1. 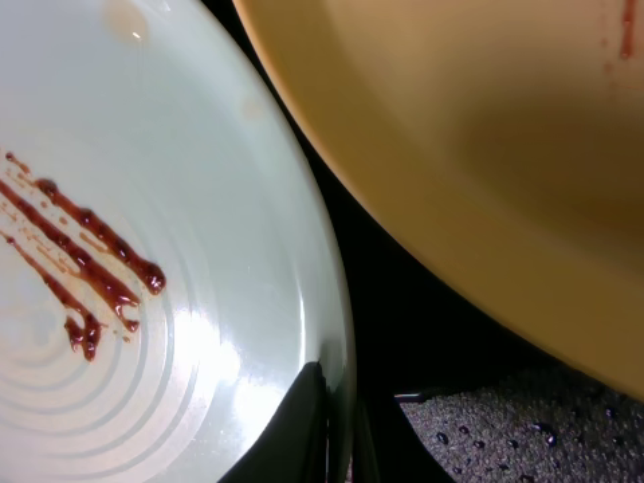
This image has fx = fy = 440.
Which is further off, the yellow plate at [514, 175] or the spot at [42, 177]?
Of the yellow plate at [514, 175] and the spot at [42, 177], the one sitting further away is the spot at [42, 177].
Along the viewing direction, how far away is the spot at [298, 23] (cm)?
From the lens, the spot at [298, 23] is about 7.0 centimeters away.
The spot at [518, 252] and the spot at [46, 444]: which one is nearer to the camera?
Depth-wise, of the spot at [518, 252] and the spot at [46, 444], the nearer is the spot at [518, 252].
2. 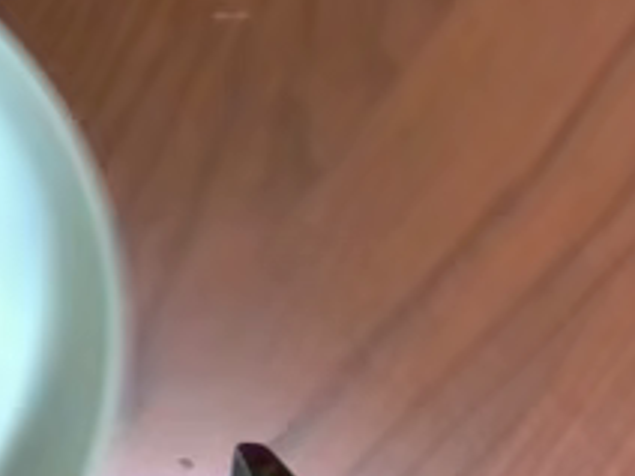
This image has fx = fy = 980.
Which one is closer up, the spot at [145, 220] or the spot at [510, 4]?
Looking at the spot at [145, 220] and the spot at [510, 4], what sits nearer the lens is the spot at [145, 220].
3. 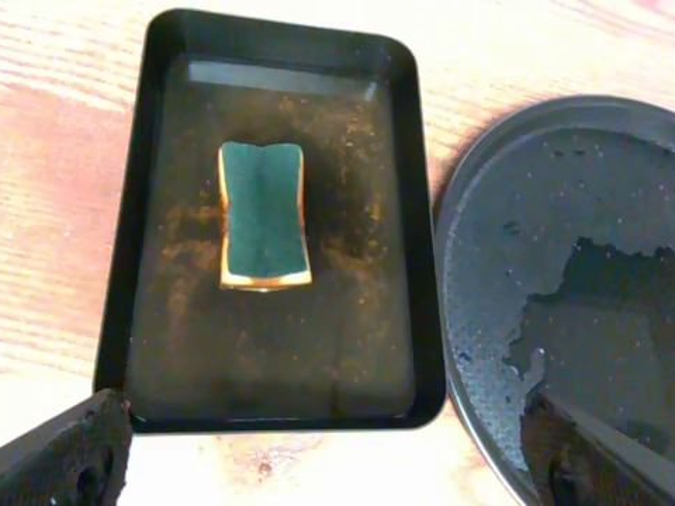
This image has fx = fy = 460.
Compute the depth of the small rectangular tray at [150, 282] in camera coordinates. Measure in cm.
Looking through the camera, the small rectangular tray at [150, 282] is about 27.7 centimeters away.
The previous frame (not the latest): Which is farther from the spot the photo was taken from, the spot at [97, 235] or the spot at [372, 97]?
Out of the spot at [97, 235] and the spot at [372, 97], the one further from the camera is the spot at [372, 97].
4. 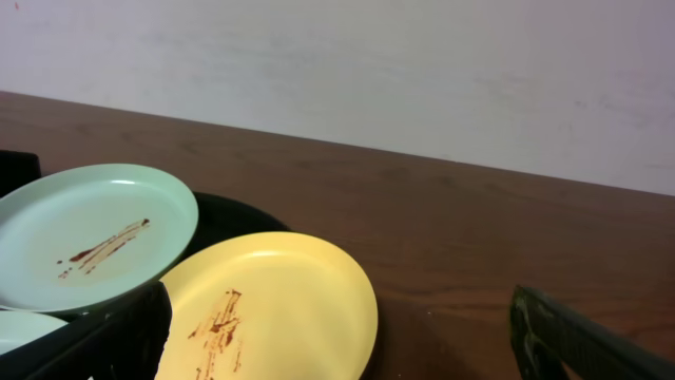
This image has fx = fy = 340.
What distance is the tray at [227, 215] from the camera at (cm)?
The distance between the lens and the tray at [227, 215] is 38.1 centimeters.
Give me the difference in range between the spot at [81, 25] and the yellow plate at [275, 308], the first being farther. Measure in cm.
The depth of the spot at [81, 25] exceeds that of the yellow plate at [275, 308] by 31.1 centimeters.
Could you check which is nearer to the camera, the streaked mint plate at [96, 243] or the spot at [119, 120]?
Comparing the streaked mint plate at [96, 243] and the spot at [119, 120], the smaller distance from the camera belongs to the streaked mint plate at [96, 243].
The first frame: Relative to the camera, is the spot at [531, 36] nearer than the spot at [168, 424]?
yes
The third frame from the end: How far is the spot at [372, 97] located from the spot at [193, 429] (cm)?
Between the spot at [372, 97] and the spot at [193, 429], the distance is 10.3 centimeters.
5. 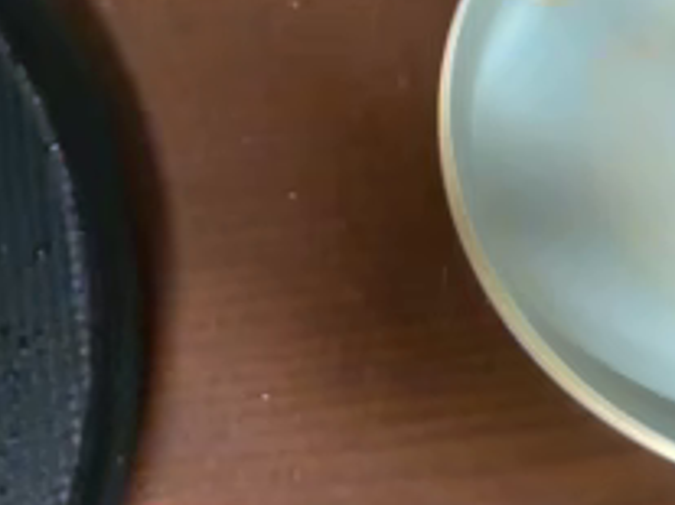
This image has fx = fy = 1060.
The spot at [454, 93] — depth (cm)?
The spot at [454, 93] lies at roughly 27.4 centimeters from the camera.
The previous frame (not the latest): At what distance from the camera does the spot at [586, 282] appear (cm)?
The spot at [586, 282] lies at roughly 36.7 centimeters from the camera.
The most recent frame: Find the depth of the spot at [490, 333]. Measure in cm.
Measured from the camera, the spot at [490, 333] is 28.2 centimeters away.
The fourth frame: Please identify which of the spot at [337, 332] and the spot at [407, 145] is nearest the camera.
Out of the spot at [337, 332] and the spot at [407, 145], closest to the camera is the spot at [337, 332].
